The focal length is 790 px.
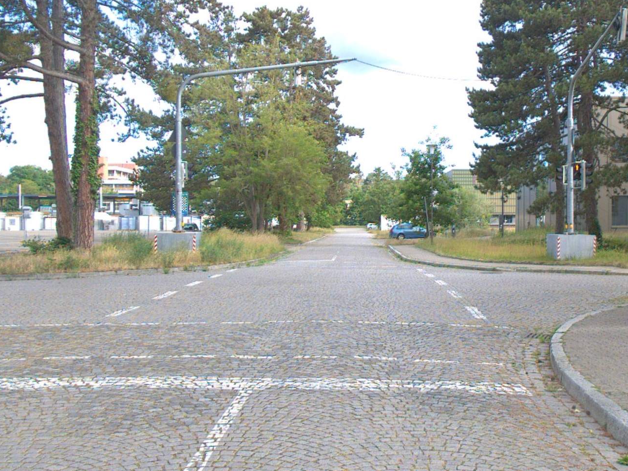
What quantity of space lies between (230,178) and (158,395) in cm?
5708

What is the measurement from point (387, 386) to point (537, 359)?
2529mm

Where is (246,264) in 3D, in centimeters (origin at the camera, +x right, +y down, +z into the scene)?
(-248, 101, 2938)

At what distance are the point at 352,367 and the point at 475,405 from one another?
194cm

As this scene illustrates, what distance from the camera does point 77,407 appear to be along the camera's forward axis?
6.79 meters

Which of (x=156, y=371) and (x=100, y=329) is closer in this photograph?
(x=156, y=371)

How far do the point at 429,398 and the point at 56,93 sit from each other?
24.4m

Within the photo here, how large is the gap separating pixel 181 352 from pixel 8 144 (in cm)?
2759

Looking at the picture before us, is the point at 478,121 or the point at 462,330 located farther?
the point at 478,121

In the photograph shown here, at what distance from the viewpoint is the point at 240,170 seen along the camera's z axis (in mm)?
65197

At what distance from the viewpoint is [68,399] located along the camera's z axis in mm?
7266

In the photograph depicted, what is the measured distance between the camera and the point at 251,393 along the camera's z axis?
7345 mm

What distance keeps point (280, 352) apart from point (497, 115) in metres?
35.7

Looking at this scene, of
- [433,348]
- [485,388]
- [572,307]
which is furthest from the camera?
[572,307]

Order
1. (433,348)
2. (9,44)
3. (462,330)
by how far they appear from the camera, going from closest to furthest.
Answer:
1. (433,348)
2. (462,330)
3. (9,44)

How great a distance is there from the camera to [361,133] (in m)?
71.1

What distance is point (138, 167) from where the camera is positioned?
6507 cm

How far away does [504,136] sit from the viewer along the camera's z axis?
4148 centimetres

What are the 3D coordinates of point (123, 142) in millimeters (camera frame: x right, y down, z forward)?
(-8277, -3867, 34997)

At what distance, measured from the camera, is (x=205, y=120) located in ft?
190

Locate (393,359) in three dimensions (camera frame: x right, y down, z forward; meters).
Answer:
(0.91, 1.35, 8.97)

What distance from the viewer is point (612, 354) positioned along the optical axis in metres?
8.75

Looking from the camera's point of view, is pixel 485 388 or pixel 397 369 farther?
pixel 397 369
